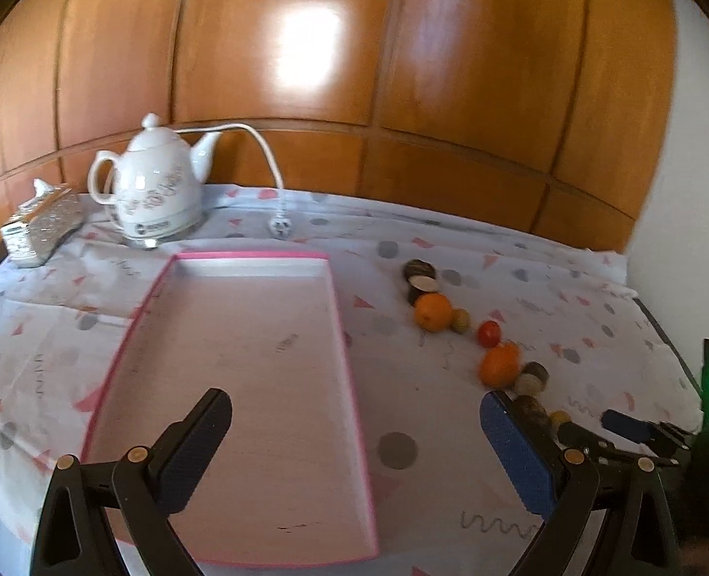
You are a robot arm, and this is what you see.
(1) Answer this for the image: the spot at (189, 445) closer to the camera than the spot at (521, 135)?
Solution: yes
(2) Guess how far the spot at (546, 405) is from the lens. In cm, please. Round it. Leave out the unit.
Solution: 24
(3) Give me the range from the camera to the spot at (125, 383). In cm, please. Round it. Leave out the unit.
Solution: 18
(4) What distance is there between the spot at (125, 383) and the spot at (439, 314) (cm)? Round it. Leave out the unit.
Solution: 30
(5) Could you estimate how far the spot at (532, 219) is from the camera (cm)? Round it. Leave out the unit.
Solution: 57
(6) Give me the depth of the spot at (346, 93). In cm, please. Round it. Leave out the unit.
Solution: 43
